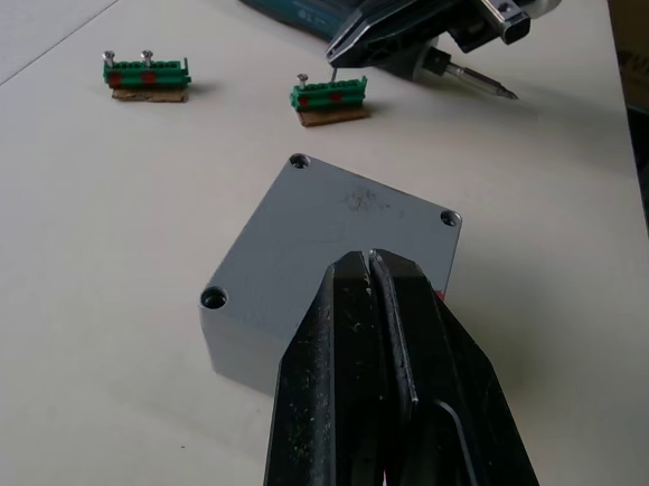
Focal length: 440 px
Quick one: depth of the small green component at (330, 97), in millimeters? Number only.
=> 264
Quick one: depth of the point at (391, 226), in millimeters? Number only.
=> 162
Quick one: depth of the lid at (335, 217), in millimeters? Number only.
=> 161
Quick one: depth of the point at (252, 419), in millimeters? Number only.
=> 167
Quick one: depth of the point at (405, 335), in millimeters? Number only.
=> 65
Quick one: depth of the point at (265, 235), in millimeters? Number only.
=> 152
